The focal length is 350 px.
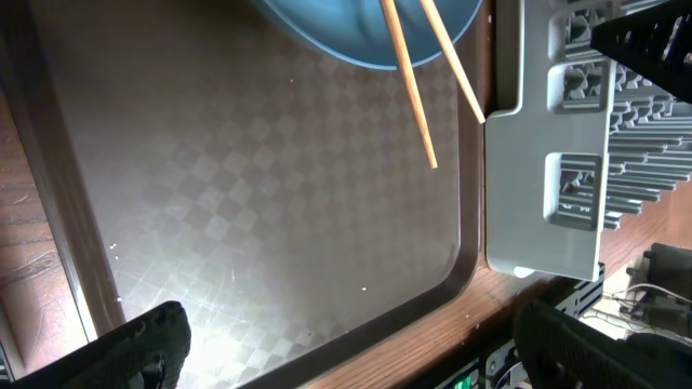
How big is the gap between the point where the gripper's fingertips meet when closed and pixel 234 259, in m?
0.137

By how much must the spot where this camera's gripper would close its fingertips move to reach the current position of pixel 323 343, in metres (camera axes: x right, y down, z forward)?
(-0.018, 0.078, 0.168)

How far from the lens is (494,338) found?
38.3 centimetres

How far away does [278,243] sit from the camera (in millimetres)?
229

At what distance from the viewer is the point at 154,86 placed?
0.176 meters

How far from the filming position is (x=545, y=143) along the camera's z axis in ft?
0.995

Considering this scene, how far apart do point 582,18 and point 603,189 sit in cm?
13.4

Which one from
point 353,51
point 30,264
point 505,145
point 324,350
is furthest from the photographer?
point 505,145

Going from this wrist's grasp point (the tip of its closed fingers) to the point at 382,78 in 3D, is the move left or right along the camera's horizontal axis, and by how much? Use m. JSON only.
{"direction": "right", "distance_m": 0.025}

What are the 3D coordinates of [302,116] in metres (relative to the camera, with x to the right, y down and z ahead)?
(-0.030, -0.050, 0.224)

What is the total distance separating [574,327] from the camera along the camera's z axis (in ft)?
0.246

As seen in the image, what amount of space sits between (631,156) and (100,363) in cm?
52.5

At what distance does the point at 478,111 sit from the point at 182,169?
0.592 ft

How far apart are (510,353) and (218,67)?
0.398 metres

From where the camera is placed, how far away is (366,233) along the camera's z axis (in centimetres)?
26.9

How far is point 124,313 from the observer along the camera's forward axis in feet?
0.603

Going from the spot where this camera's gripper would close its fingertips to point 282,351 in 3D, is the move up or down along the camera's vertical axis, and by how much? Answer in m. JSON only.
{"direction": "down", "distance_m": 0.075}

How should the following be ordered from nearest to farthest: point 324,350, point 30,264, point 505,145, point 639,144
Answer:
point 30,264 → point 324,350 → point 505,145 → point 639,144

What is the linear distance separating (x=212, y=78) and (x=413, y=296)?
0.773 ft

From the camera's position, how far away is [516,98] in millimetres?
316

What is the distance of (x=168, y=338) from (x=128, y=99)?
0.133 m

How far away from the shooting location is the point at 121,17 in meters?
0.164

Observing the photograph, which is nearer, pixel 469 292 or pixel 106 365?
pixel 106 365

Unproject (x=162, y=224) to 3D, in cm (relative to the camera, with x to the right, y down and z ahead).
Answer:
(-10.0, 1.6, 18.8)

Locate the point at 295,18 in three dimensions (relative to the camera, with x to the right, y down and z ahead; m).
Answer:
(-0.031, -0.104, 0.205)

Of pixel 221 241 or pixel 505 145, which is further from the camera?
pixel 505 145
